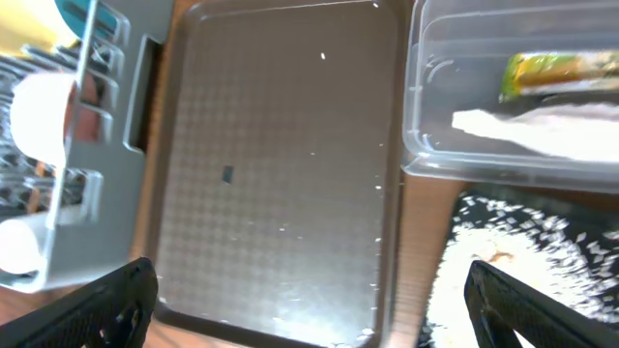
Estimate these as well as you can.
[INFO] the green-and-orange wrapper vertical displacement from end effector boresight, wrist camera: 3.9 cm up
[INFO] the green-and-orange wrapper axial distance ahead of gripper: 21.0 cm
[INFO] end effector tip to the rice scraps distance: 26.3 cm
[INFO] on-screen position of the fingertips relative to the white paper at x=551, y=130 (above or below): below
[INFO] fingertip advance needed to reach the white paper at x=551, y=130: 18.0 cm
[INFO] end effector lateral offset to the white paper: 20.3 cm to the right
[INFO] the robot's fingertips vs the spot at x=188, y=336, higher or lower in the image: higher
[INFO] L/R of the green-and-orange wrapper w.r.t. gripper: right
